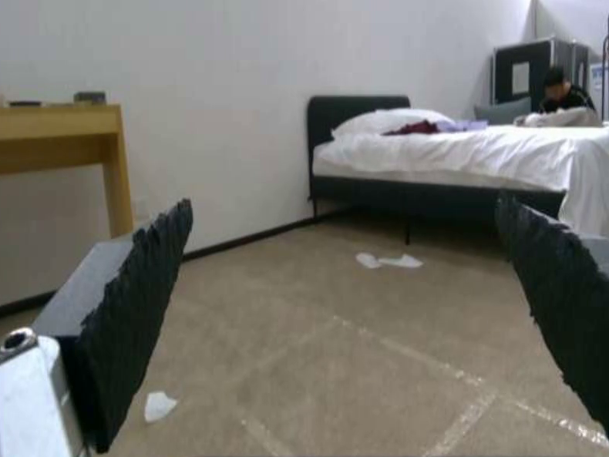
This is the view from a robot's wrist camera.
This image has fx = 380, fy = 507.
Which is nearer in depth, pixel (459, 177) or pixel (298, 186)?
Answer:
pixel (459, 177)
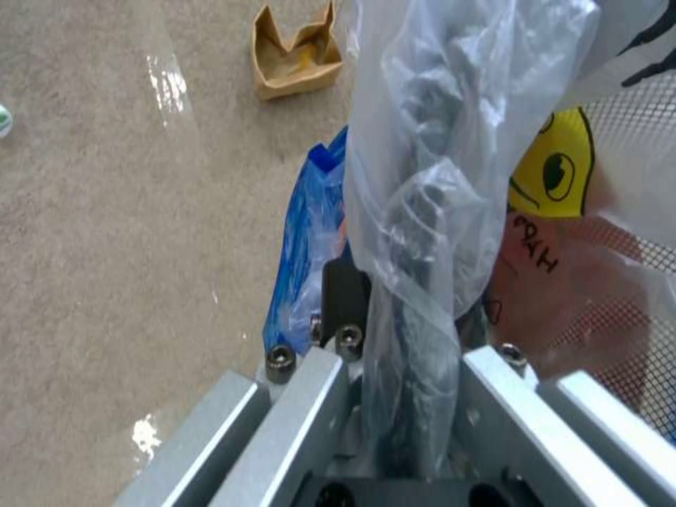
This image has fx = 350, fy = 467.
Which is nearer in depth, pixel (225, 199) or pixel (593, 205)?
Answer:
pixel (593, 205)
